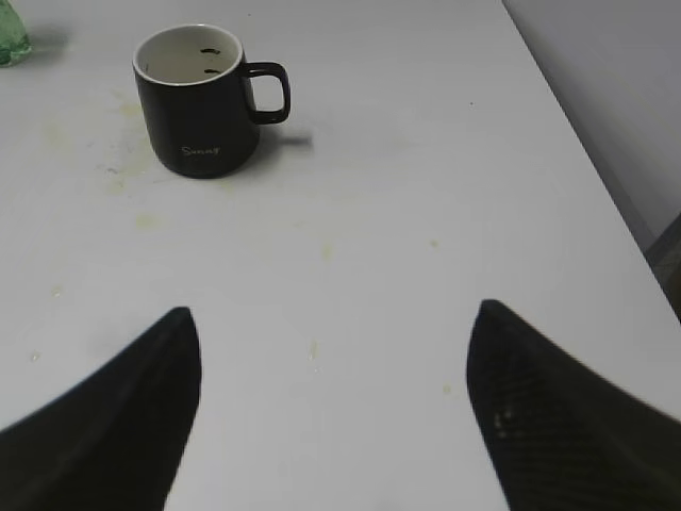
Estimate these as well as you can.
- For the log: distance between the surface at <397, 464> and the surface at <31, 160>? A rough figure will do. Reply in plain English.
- Around 0.37 m, point to point.
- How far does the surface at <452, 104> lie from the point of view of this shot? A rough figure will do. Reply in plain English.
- The camera is 0.49 m from the surface at <452, 104>.
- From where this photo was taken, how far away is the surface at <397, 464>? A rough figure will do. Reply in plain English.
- 0.29 m from the camera.
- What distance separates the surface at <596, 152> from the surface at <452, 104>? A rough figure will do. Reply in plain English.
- Around 0.14 m, point to point.
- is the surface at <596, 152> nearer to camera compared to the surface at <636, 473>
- no
